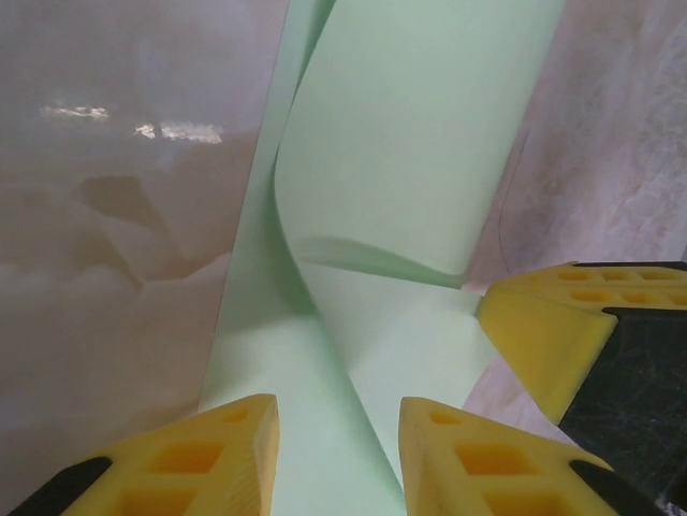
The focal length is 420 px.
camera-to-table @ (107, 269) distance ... 2.9 in
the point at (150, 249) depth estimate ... 3.1 in
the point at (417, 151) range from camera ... 4.6 in
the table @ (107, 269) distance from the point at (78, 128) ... 0.9 in
